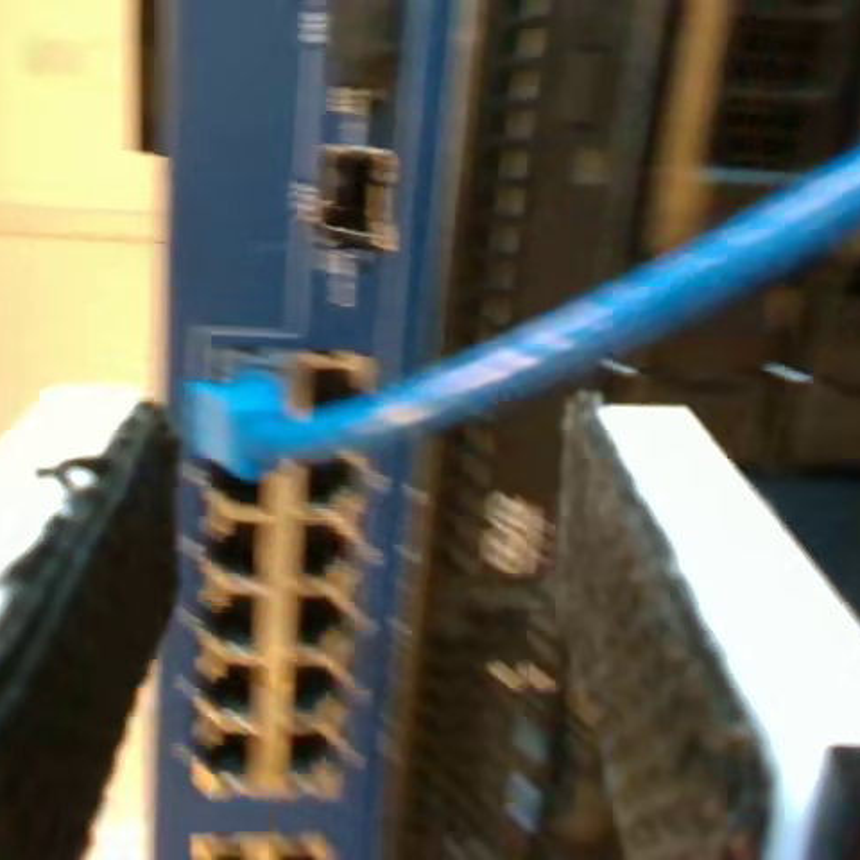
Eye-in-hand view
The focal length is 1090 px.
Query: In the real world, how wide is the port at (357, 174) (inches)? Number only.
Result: 0.4
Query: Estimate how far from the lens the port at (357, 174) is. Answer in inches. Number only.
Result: 6.7
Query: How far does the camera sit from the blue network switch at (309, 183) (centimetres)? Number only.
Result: 17.1
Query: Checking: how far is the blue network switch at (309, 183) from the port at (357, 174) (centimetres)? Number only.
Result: 0.8
